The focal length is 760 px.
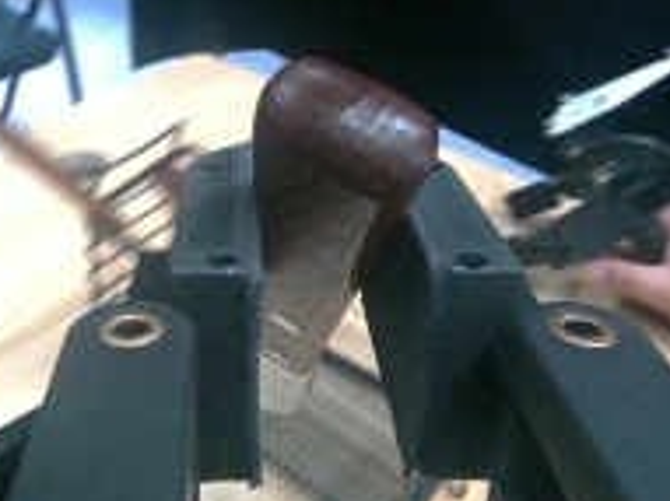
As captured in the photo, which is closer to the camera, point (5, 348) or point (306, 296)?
point (306, 296)

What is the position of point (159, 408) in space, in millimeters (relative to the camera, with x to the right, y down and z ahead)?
(-14, 13, 61)

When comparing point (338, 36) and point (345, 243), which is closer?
point (345, 243)

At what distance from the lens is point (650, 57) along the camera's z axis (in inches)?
50.34

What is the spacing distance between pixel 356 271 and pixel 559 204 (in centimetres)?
56.0

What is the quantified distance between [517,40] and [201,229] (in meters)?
1.412

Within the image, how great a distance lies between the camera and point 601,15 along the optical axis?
50.88 inches

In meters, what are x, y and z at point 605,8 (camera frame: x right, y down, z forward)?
(0.440, -0.401, 1.285)

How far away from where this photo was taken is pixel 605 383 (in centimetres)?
6.8

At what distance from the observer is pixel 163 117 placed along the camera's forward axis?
69.3cm

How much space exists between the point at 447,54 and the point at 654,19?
38.4 cm

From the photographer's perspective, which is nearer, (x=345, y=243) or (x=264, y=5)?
(x=345, y=243)

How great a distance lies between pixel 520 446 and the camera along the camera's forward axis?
7.7 centimetres

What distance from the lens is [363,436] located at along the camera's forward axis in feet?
1.453

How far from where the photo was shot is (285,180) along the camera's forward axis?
0.088 m

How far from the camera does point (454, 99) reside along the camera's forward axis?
5.038 ft

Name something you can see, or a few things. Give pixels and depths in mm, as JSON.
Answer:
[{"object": "knife", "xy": [338, 187], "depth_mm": 85}]
